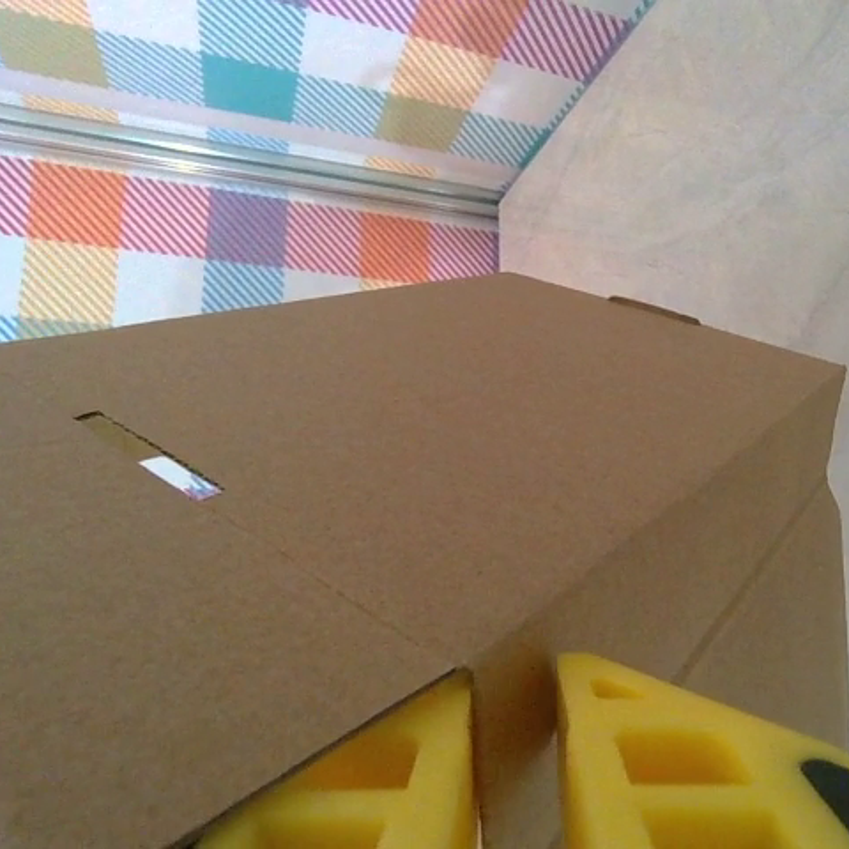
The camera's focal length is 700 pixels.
Prompt: I need to line up with the cardboard located at (x=489, y=476). How far sideways?
Response: Left 0.5 cm

